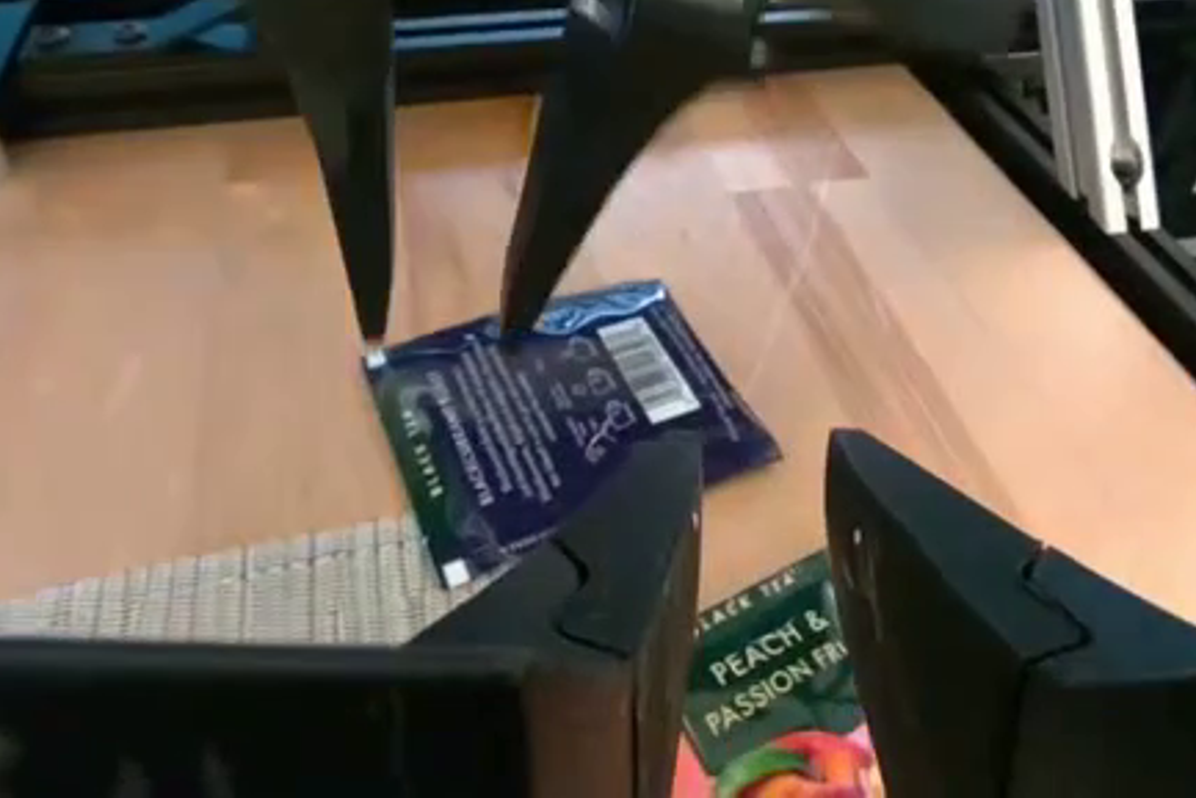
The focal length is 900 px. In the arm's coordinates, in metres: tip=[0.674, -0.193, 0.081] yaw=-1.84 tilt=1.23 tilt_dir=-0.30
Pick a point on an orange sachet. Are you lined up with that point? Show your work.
Orange sachet: pixel (780, 688)
Spot straight below the gripper: (694, 718)
Gap right in the image ≈ 0.015 m
Gap up in the image ≈ 0.005 m
Image right, in the arm's axes = (cos(yaw), sin(yaw)) = (cos(-1.84), sin(-1.84)) = (-0.266, -0.964)
Image up, in the arm's axes = (-sin(yaw), cos(yaw)) = (0.964, -0.266)
Move = gap right × image right + gap up × image up = 0.015 × (-0.266, -0.964) + 0.005 × (0.964, -0.266) = (0.001, -0.016) m
New position = tip + move = (0.674, -0.193) + (0.001, -0.016) = (0.675, -0.209) m
Length of the move = √(0.001² + (-0.016)²) = 0.016 m
Lined up (within 0.02 m)? 0.016 < 0.02, so yes
